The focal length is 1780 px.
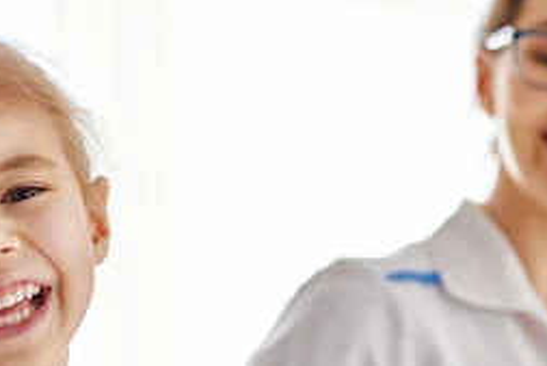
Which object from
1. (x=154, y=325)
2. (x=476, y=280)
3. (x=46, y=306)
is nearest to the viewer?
(x=46, y=306)

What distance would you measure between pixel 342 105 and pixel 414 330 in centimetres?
150

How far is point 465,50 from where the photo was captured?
3212 mm

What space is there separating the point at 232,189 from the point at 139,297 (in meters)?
0.25

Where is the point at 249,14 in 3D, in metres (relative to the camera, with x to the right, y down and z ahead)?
(-0.04, -0.28, 3.01)

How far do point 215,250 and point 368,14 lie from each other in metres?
0.53

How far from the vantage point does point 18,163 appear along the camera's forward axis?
105 centimetres

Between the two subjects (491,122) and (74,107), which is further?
(491,122)

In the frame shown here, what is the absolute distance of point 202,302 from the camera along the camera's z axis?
2860 millimetres

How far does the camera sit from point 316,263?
2962 mm

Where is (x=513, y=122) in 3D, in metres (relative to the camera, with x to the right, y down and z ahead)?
(0.23, -0.06, 1.68)

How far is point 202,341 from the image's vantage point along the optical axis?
9.37ft

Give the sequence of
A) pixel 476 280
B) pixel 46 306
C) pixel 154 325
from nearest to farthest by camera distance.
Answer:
pixel 46 306
pixel 476 280
pixel 154 325

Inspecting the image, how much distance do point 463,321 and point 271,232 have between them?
4.37 feet

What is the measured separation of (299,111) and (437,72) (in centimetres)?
30

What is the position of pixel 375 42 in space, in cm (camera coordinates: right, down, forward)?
(18, -25, 311)

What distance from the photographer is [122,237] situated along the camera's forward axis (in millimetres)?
2812

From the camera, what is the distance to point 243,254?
2.91m

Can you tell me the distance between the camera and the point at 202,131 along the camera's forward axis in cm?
292

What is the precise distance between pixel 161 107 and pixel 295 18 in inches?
12.0

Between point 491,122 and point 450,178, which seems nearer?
point 491,122

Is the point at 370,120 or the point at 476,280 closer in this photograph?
the point at 476,280

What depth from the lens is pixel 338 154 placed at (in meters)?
3.02
